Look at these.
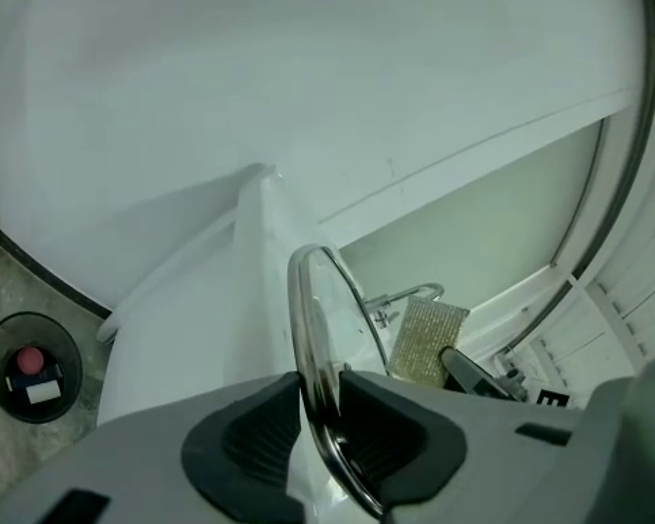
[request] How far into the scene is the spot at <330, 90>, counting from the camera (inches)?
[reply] Maybe 10.8 inches.
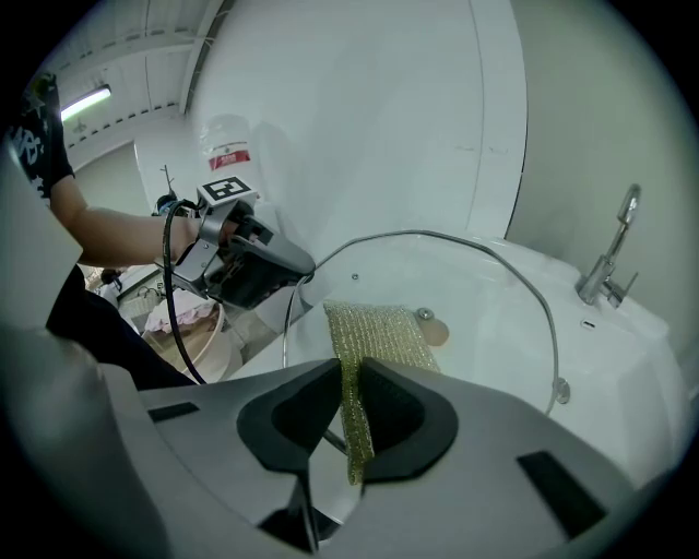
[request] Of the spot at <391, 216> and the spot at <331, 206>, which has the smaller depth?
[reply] The spot at <391, 216> is nearer the lens.
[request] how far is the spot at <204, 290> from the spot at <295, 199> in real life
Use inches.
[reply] About 27.8 inches apart.
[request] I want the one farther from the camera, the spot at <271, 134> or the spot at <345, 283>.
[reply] The more distant is the spot at <271, 134>.
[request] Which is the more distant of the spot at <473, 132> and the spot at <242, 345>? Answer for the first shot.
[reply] It would be the spot at <473, 132>.
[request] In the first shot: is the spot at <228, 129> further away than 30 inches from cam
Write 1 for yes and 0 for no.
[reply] 0
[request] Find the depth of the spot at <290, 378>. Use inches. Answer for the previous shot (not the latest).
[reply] Close to 3.5 inches.
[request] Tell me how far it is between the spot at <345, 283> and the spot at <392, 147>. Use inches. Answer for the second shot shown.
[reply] I get 15.4 inches.
